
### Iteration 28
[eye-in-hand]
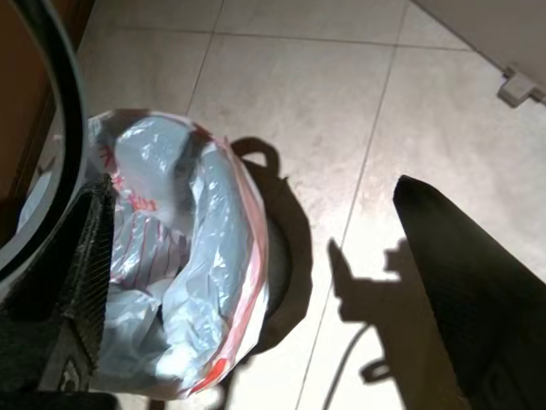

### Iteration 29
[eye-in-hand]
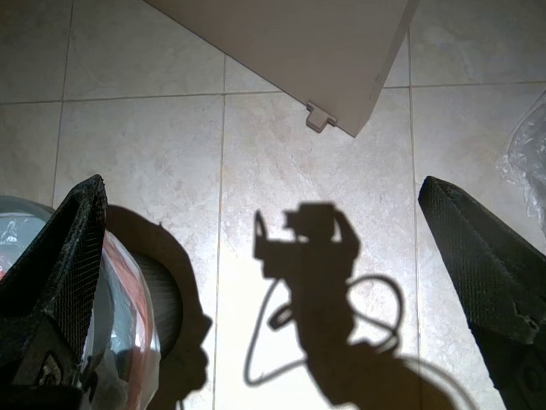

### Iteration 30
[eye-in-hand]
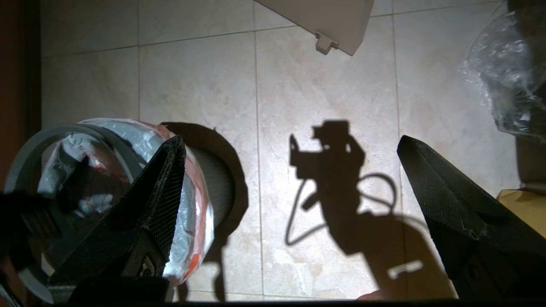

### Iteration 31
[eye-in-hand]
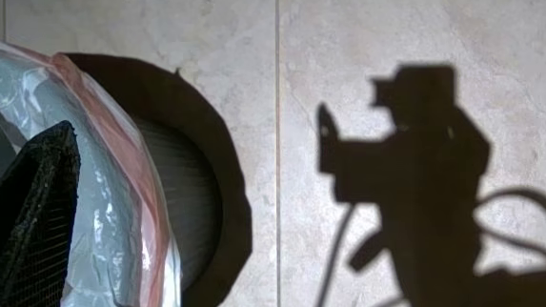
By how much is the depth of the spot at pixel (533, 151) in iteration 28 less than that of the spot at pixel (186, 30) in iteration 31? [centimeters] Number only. 9
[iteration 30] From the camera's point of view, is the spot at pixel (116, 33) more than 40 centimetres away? yes
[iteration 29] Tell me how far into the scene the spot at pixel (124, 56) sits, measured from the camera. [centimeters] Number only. 73
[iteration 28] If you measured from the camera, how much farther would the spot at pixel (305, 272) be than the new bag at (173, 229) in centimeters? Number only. 18
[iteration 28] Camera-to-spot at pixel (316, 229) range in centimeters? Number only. 61
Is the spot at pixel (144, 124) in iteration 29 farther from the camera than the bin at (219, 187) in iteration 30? yes
